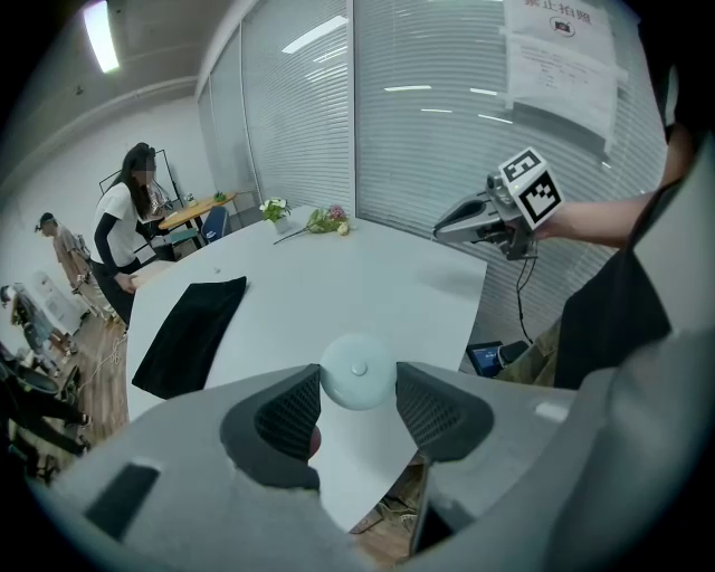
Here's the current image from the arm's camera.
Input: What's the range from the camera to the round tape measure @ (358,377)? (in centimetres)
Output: About 10.9 cm.
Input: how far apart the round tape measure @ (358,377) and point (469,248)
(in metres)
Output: About 0.620 m.
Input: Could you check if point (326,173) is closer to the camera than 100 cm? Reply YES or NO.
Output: YES.
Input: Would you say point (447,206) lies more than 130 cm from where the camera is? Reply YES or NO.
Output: NO.
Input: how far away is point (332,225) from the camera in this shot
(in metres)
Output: About 0.653 m.
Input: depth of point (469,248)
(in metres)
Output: About 0.540 m.
